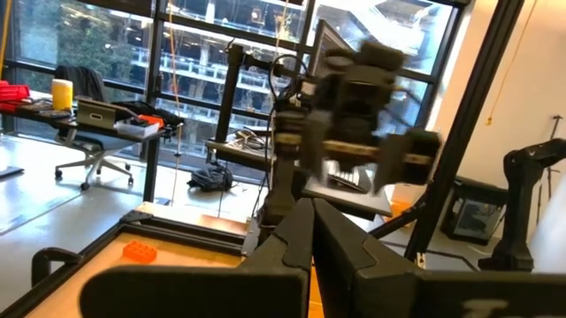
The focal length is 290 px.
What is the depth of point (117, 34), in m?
3.295
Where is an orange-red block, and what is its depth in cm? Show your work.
Location: (138, 252)
Edge pixels: (124, 246), (154, 257)
Size in the image = √((154 − 124)² + (257 − 246)²) = 32 px
True size ≈ 7.4 cm
Distance = focal length × true size ÷ size in the image = 290 × 7.4 ÷ 32 = 67.1 cm
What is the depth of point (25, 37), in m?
3.270
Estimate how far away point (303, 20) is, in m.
3.386
